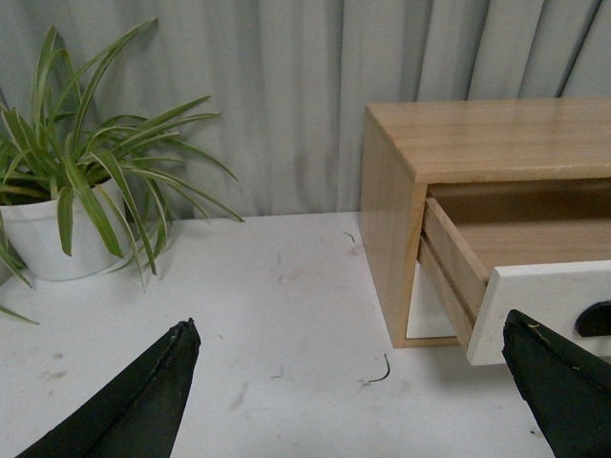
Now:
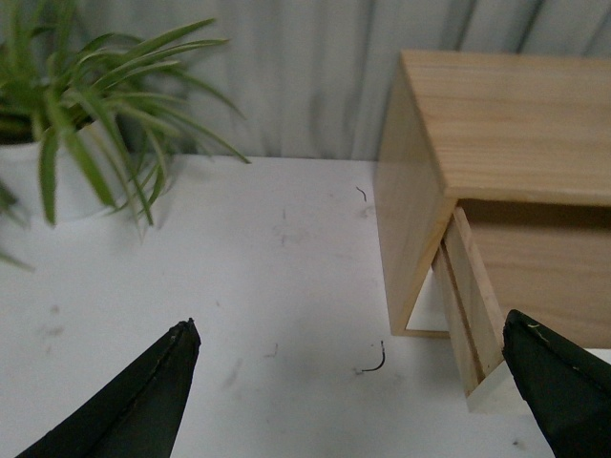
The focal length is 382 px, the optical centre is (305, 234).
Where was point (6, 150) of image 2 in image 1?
[25, 207]
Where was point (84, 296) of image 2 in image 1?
[88, 341]
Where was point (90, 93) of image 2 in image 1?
[104, 155]
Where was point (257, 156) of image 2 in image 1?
[250, 215]
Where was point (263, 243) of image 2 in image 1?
[261, 283]
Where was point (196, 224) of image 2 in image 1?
[196, 273]
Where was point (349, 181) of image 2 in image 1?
[337, 228]
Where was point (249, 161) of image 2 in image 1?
[243, 220]
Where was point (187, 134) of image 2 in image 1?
[186, 196]
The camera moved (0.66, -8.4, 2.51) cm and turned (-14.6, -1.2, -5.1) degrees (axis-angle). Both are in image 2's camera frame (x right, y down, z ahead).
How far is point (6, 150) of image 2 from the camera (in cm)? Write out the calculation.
Same point in image 1: (25, 207)
Lens distortion: small
Corrected for the turn = (25, 207) rotated by (14.6, 1.2, 5.1) degrees = (29, 80)
Disparity in y = 80 - 150 = -70 px
Pixels from centre = 80 - 234 = -154 px
Depth = (focal length * move down - pixels from centre * move ahead) / disparity = (382 * (-8.4) - (-154) * 2.51) / (-70) = (-3208.8 - (-386.54)) / (-70) = -2822.26 / (-70) = 40.3 cm
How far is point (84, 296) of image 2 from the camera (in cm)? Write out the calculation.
Same point in image 1: (88, 341)
Lens distortion: small
Corrected for the turn = (88, 341) rotated by (14.6, 1.2, 5.1) degrees = (101, 222)
Disparity in y = 222 - 296 = -74 px
Pixels from centre = 222 - 234 = -12 px
Depth = (focal length * move down - pixels from centre * move ahead) / disparity = (382 * (-8.4) - (-12) * 2.51) / (-74) = (-3208.8 - (-30.12)) / (-74) = -3178.68 / (-74) = 43.0 cm
